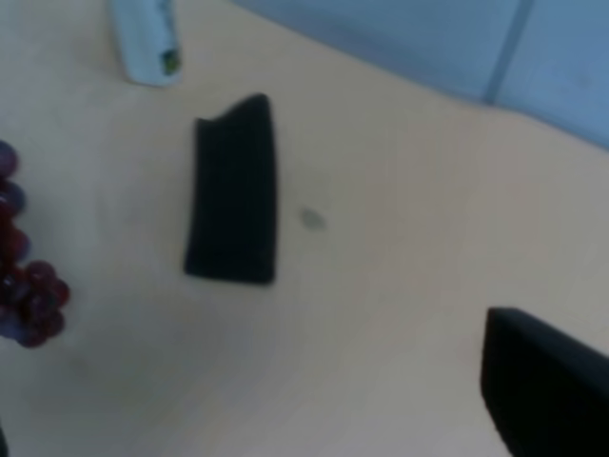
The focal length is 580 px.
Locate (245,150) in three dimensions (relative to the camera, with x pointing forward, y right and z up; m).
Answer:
(0.493, -0.055, 0.076)

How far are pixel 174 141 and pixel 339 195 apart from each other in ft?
0.492

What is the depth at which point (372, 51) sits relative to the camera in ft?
1.843

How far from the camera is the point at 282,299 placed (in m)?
0.428

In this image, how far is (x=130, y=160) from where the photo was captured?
0.489 m

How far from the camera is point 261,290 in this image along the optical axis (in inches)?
16.95

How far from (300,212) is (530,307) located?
7.37 inches

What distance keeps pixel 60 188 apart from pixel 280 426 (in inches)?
10.20

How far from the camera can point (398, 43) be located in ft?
1.818

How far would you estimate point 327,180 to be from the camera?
48.4cm

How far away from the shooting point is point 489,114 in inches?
20.78

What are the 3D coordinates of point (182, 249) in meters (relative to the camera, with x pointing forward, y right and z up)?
(0.446, -0.098, -0.007)

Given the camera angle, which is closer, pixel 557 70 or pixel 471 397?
pixel 471 397

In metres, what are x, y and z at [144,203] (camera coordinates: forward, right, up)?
(0.468, -0.133, 0.030)

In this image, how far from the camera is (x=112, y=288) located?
1.407ft

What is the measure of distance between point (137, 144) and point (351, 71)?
207 mm

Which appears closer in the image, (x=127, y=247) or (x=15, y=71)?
(x=127, y=247)

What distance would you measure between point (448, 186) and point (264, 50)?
222 millimetres

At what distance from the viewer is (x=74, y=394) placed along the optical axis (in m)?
0.388

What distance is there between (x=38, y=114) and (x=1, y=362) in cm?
22.6
